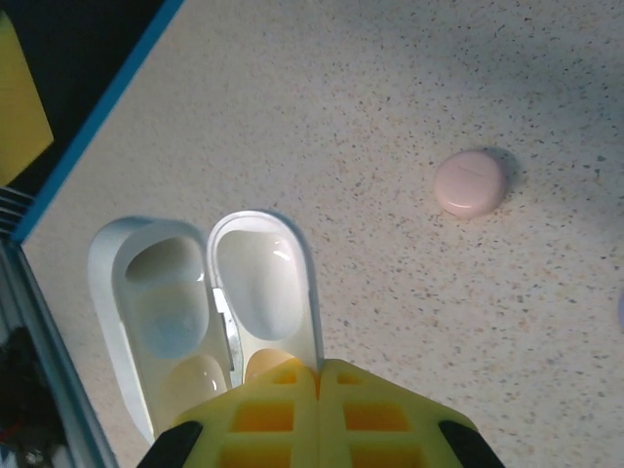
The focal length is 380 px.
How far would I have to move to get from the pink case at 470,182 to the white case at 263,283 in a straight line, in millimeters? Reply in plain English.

The distance of the pink case at 470,182 from the white case at 263,283 is about 220 millimeters.

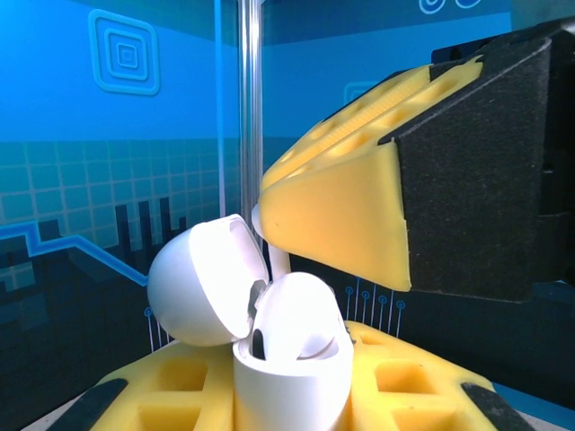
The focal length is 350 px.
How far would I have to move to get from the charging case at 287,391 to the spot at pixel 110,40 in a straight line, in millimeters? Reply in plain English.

The distance of the charging case at 287,391 from the spot at pixel 110,40 is about 626 millimeters.

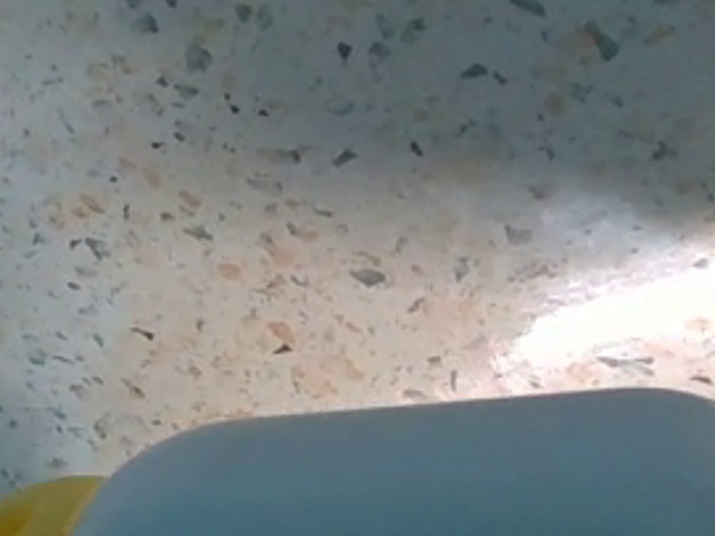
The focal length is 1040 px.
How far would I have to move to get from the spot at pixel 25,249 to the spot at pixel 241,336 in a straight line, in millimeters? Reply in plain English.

The distance of the spot at pixel 25,249 from the spot at pixel 241,336 is about 34 millimeters.

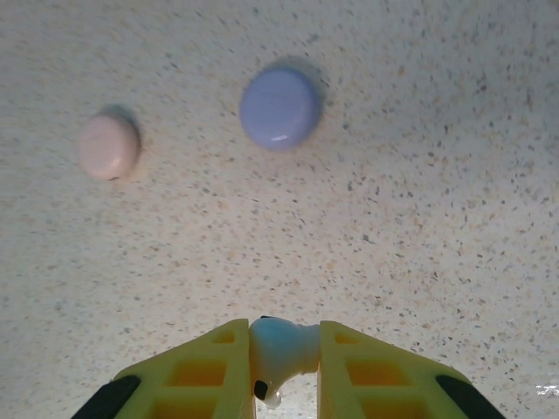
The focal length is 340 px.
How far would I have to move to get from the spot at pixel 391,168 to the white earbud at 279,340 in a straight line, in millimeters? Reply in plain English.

The distance of the spot at pixel 391,168 from the white earbud at 279,340 is about 141 millimeters.

